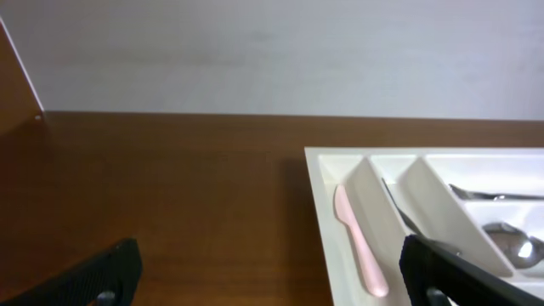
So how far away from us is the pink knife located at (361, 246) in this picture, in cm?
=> That's 33.2 centimeters.
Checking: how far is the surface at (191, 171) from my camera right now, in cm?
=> 45.4 centimeters, roughly.
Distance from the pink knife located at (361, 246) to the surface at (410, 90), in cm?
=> About 41.2 centimeters apart.
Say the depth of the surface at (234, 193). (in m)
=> The camera is 0.411 meters from the surface at (234, 193).
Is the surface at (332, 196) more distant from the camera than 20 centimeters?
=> Yes.
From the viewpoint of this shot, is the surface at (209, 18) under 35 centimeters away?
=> No.
